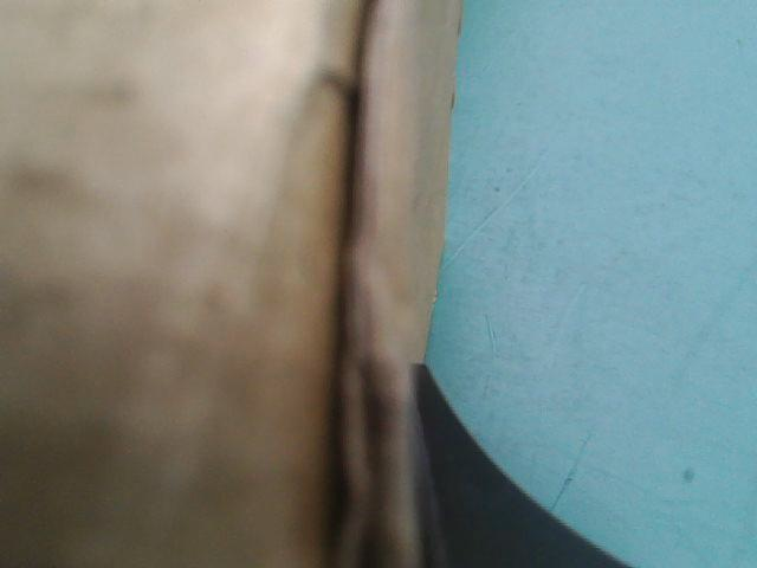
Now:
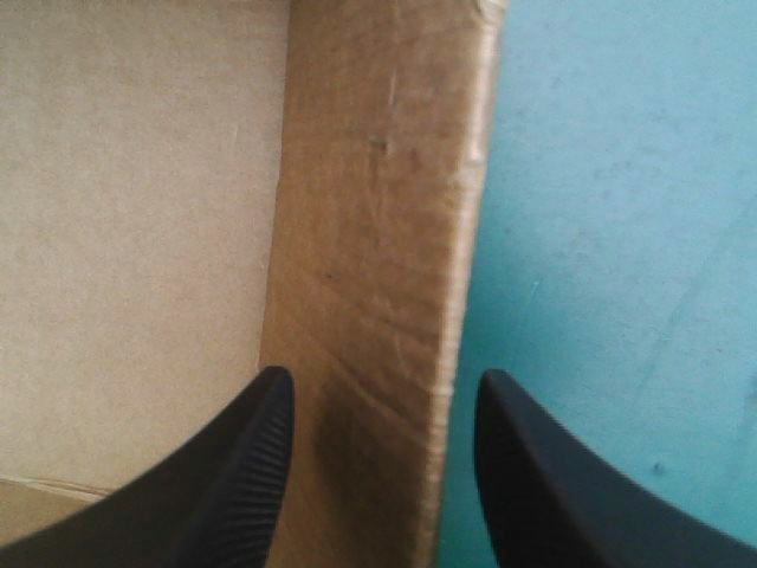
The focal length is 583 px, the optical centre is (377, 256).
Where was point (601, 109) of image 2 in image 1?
[650, 154]
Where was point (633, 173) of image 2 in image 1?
[675, 205]
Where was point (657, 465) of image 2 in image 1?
[690, 468]
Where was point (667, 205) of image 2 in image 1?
[704, 234]
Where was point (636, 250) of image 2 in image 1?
[676, 266]
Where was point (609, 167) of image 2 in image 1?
[655, 198]
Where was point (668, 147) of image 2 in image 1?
[705, 190]
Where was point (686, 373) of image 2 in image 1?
[719, 381]
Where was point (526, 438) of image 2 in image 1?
on the gripper
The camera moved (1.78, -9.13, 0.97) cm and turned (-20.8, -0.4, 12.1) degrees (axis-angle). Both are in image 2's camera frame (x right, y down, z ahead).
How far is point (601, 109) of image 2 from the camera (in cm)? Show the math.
Match in image 1: (650, 154)
Lens distortion: small
With the camera's turn undone = (650, 154) rotated by (20.8, 0.4, -12.1) degrees = (644, -160)
Shift in y = -160 - 109 = -269 px
Pixels from centre = -160 - 256 = -416 px
Depth = (focal length * move down - pixels from centre * move ahead) / shift = (583 * (-9.13) - (-416) * 0.97) / (-269) = (-5322.79 - (-403.52)) / (-269) = -4919.27 / (-269) = 18.3 cm
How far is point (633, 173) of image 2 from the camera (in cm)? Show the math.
Match in image 1: (675, 205)
Lens distortion: small
With the camera's turn undone = (675, 205) rotated by (20.8, 0.4, -12.1) degrees = (675, -99)
Shift in y = -99 - 173 = -272 px
Pixels from centre = -99 - 256 = -355 px
Depth = (focal length * move down - pixels from centre * move ahead) / shift = (583 * (-9.13) - (-355) * 0.97) / (-272) = (-5322.79 - (-344.35)) / (-272) = -4978.44 / (-272) = 18.3 cm
